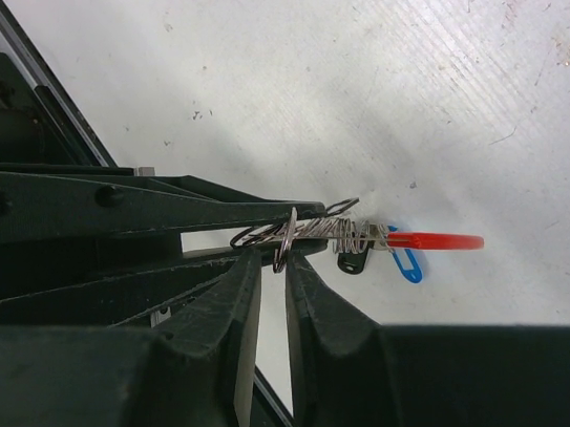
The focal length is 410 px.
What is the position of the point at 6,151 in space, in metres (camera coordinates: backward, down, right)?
(-0.404, -0.062, -0.277)

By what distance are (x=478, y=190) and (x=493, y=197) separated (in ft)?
0.038

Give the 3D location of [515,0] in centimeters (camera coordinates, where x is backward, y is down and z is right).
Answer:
(-26.7, -14.0, 15.2)

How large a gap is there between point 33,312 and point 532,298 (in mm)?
310

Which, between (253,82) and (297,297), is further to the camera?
(253,82)

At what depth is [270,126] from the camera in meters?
0.351

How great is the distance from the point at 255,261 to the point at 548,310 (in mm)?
263

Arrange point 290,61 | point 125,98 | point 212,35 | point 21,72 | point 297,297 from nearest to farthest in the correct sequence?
point 297,297
point 290,61
point 212,35
point 125,98
point 21,72

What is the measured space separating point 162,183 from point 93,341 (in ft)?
0.527

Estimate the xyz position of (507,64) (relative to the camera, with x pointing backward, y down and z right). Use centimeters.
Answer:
(-27.6, -10.1, 15.0)

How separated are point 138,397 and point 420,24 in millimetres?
317

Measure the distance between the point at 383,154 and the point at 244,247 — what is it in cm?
18.6

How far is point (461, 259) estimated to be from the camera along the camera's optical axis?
1.023 ft

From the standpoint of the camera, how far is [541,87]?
10.68 inches

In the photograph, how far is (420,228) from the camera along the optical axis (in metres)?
0.319

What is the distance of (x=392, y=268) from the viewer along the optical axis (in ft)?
1.096

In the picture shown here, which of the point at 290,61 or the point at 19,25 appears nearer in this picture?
the point at 290,61

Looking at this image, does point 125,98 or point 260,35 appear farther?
point 125,98

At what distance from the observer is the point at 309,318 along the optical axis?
3.33 inches

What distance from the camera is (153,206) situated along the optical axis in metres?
0.149

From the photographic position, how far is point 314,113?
33.4 cm

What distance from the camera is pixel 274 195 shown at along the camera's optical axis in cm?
36.2

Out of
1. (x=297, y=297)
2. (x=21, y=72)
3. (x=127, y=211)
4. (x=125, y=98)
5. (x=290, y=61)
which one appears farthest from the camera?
(x=21, y=72)
